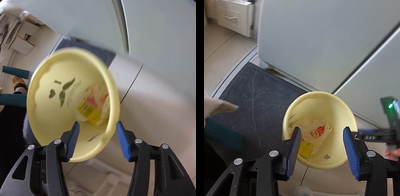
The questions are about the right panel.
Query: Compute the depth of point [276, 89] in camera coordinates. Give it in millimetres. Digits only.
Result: 607
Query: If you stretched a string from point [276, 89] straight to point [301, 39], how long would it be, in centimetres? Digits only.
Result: 31
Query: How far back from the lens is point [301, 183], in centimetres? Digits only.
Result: 46
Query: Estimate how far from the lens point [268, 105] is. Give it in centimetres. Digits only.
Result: 56
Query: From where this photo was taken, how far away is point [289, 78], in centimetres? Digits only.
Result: 60
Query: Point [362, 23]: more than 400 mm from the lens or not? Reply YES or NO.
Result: NO.
